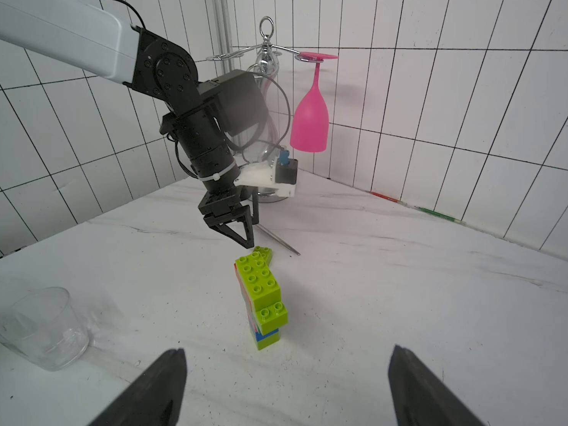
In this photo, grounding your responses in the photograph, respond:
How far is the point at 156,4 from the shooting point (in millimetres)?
631

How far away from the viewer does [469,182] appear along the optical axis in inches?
20.43

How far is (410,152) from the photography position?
22.52 inches

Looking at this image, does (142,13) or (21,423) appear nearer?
(21,423)

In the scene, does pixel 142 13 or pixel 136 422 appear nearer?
pixel 136 422

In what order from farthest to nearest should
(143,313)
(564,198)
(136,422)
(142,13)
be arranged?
1. (142,13)
2. (564,198)
3. (143,313)
4. (136,422)

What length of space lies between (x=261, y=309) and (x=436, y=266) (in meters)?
0.333

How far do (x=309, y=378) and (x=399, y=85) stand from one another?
1.733 feet

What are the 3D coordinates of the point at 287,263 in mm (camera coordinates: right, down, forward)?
(6, 86, 465)

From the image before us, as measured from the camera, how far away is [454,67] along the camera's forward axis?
0.459 m

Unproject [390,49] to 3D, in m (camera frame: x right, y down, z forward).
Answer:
(0.213, -0.304, 0.515)

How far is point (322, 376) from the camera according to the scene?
312mm

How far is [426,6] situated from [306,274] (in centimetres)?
48.5

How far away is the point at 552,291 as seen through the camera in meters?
0.392

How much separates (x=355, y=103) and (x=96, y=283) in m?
0.627

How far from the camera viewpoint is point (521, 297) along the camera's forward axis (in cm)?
38.7

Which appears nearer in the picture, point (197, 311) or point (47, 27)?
point (47, 27)

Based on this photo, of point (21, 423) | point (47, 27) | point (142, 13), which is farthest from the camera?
point (142, 13)

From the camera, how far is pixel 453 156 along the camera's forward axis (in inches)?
20.42

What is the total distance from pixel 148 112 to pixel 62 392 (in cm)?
59.7

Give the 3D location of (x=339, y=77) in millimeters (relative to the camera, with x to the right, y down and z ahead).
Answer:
(131, -298, 610)

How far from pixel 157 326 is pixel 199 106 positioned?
0.294 meters

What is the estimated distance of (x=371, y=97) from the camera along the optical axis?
579 mm
